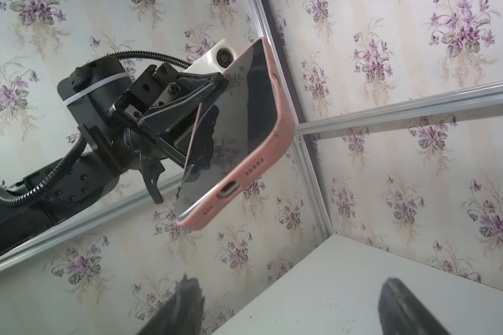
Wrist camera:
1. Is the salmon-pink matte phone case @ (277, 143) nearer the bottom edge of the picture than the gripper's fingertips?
no
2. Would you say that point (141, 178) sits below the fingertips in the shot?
no
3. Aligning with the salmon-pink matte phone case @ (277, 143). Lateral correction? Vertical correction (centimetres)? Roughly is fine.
0 left, then 4 up
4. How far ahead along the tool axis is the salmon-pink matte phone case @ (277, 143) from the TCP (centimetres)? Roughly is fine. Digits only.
4
